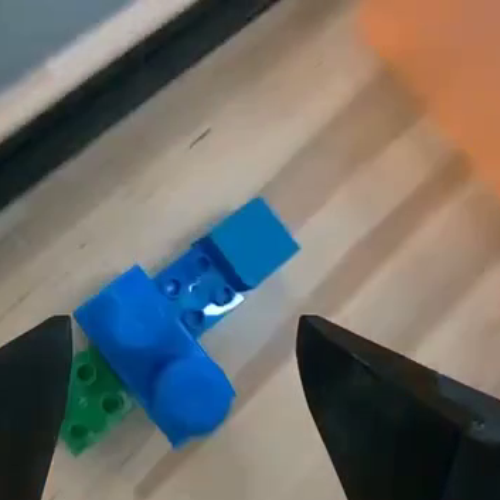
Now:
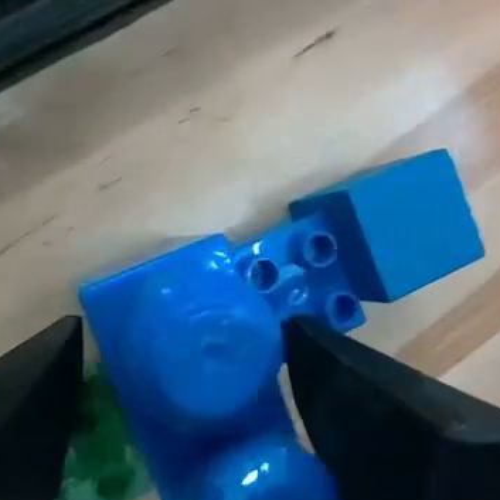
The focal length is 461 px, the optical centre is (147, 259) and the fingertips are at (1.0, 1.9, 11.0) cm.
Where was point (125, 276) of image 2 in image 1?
[96, 292]
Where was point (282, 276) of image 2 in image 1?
[183, 285]
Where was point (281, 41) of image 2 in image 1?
[176, 143]
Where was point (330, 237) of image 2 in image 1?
[206, 256]
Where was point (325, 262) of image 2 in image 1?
[206, 270]
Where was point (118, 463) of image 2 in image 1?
[112, 392]
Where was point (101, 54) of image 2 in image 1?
[69, 173]
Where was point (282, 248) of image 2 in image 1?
[181, 269]
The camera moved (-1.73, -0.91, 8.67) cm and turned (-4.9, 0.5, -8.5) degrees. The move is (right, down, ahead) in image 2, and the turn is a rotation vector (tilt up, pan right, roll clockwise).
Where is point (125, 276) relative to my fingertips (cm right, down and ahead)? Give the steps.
Match in image 1: (96, 292)
Lens distortion: small
Without the rotation = (96, 292) rotated by (4.9, -0.5, 8.5) degrees = (91, 244)
Shift in x = 91 - 125 = -34 px
Pixels from centre = 91 - 147 = -56 px
Depth = (focal length × move right - pixels from centre × move ahead) / shift = (461 × (-1.73) - (-56) × 8.67) / (-34) = (-797.53 - (-485.52)) / (-34) = -312.01 / (-34) = 9.2 cm
Right of the camera = (x - centre x) × depth / focal length = (125 - 147) × 9.2 / 461 = -0.4 cm
Down from the camera = (y - centre y) × depth / focal length = (276 - 259) × 9.2 / 461 = 0.3 cm
Offset = (right, down, depth) - fingertips = (-0.4, 0.3, 9.2) - (1.0, 1.9, 11.0) = (-1.4, -1.6, -1.8) cm
Between the fingers? no
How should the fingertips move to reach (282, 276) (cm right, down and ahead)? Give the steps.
Match in image 1: (183, 285)
Lens distortion: small
Without the rotation = (183, 285) rotated by (4.9, -0.5, 8.5) degrees = (178, 250)
Shift in x = 178 - 282 = -104 px
Pixels from centre = 178 - 147 = 31 px
Depth = (focal length × move right - pixels from centre × move ahead) / shift = (461 × (-1.73) - 31 × 8.67) / (-104) = (-797.53 - 268.77) / (-104) = -1066.3 / (-104) = 10.3 cm
Right of the camera = (x - centre x) × depth / focal length = (282 - 147) × 10.3 / 461 = 3.0 cm
Down from the camera = (y - centre y) × depth / focal length = (276 - 259) × 10.3 / 461 = 0.4 cm
Offset = (right, down, depth) - fingertips = (3.0, 0.4, 10.3) - (1.0, 1.9, 11.0) = (2.0, -1.5, -0.7) cm
Between the fingers? maybe
